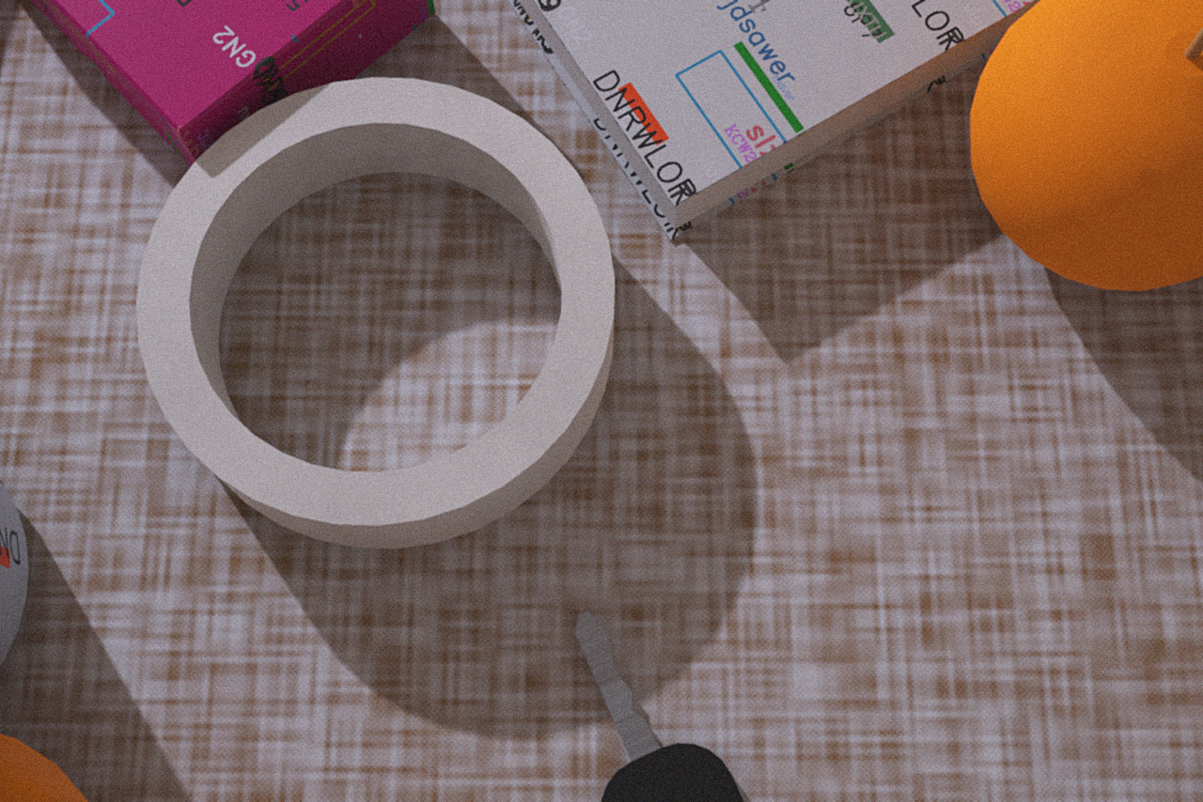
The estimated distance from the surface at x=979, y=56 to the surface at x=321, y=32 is 0.150 m.
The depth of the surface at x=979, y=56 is 0.343 m.
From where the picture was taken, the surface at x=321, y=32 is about 0.317 m away.
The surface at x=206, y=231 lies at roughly 0.306 m from the camera.
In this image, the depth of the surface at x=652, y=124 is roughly 0.318 m.
